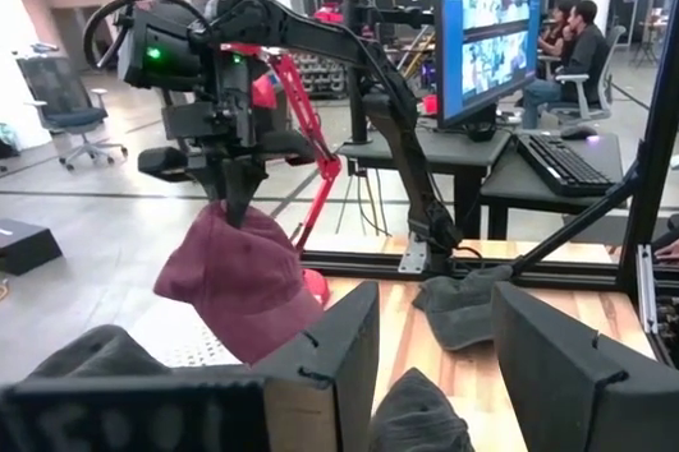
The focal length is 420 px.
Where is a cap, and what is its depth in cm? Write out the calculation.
Location: (243, 280)
Edge pixels: (210, 327), (284, 234)
Size in pixels = √((284 - 210)² + (327 - 234)²) = 119 px
Physical size ≈ 12.9 cm
Distance = focal length × physical size / size in pixels = 420 × 12.9 / 119 = 45.5 cm
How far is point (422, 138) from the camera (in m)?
1.262
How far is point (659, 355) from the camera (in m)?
0.641
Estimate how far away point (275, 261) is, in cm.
46.3
